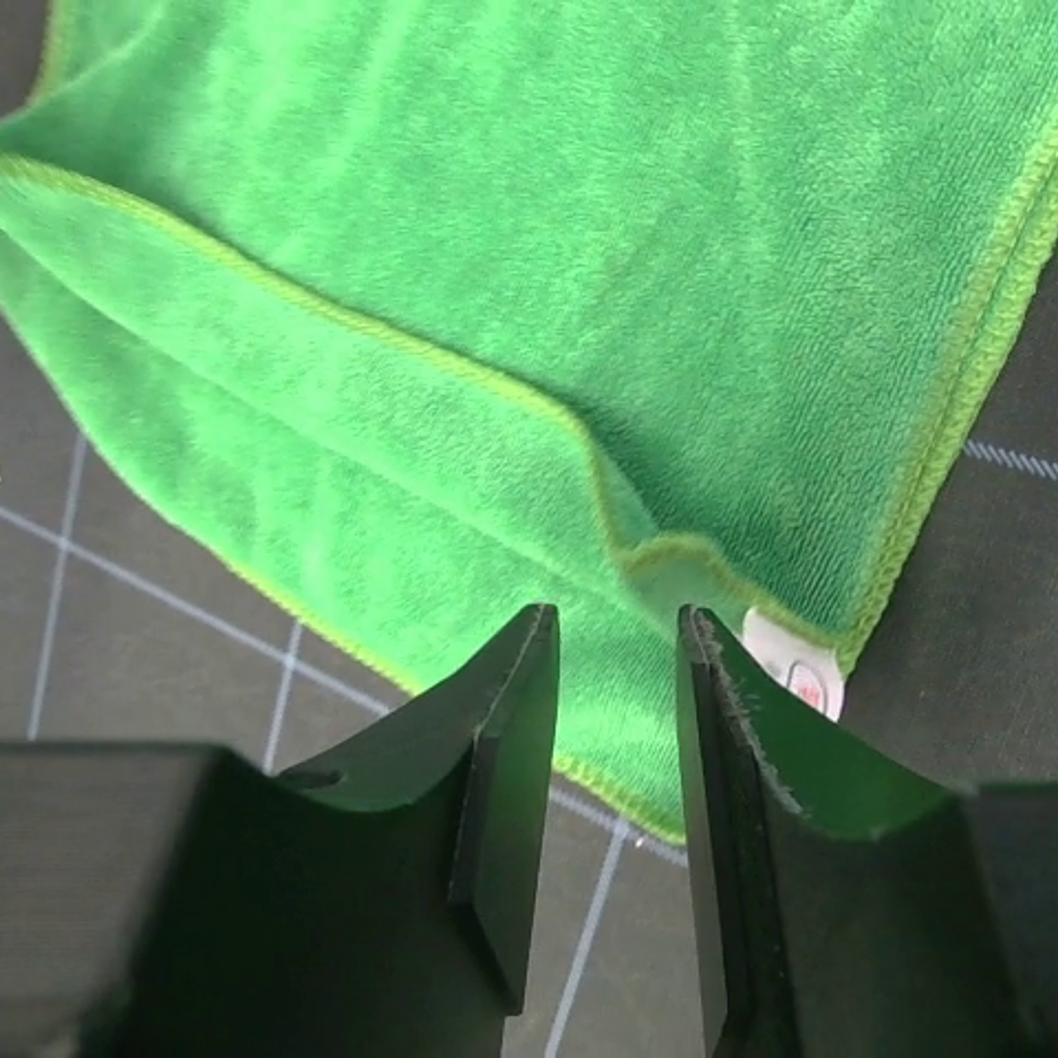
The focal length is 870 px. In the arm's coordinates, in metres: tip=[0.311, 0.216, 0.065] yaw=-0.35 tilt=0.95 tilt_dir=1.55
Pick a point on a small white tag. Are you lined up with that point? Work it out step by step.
Small white tag: at (810, 671)
Going straight down, the gripper lands at: (685, 614)
Offset right in the picture ≈ 0.024 m
Offset up in the picture ≈ -0.011 m
Picture right, in the arm's axes = (cos(yaw), sin(yaw)) = (cos(-0.35), sin(-0.35)) = (0.939, -0.343)
Picture up, in the arm's axes = (-sin(yaw), cos(yaw)) = (0.343, 0.939)
Move = offset right · picture right + offset up · picture up = 0.024 · (0.939, -0.343) + (-0.011) · (0.343, 0.939) = (0.019, -0.019) m
Goal = tip + move = (0.311, 0.216) + (0.019, -0.019) = (0.330, 0.197) m
Length of the move = √(0.019² + (-0.019)²) = 0.027 m
Lined up (within 0.02 m)? 0.027 ≥ 0.02, so no
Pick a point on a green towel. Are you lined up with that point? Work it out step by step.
Green towel: at (472, 309)
Going straight down, the gripper lands at: (685, 614)
Offset right in the picture ≈ -0.057 m
Offset up in the picture ≈ 0.071 m
Picture right, in the arm's axes = (cos(yaw), sin(yaw)) = (cos(-0.35), sin(-0.35)) = (0.939, -0.343)
Picture up, in the arm's axes = (-sin(yaw), cos(yaw)) = (0.343, 0.939)
Move = offset right · picture right + offset up · picture up = -0.057 · (0.939, -0.343) + 0.071 · (0.343, 0.939) = (-0.029, 0.086) m
Goal = tip + move = (0.311, 0.216) + (-0.029, 0.086) = (0.282, 0.302) m
Length of the move = √((-0.029)² + 0.086²) = 0.091 m
Lined up (within 0.02 m)? 0.091 ≥ 0.02, so no
